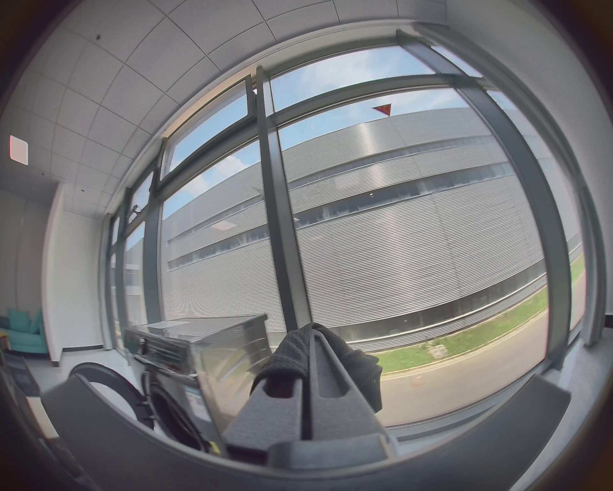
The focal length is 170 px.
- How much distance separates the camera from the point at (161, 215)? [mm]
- 1424 millimetres.
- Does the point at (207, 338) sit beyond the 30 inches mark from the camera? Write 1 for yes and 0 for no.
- 0
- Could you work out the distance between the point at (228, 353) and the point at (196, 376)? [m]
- Somewhere around 0.126 metres.
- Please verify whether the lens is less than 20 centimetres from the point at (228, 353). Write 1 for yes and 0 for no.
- 0
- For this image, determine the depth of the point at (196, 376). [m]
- The depth is 0.289 metres.
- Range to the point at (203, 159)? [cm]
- Depth: 115.4 centimetres.
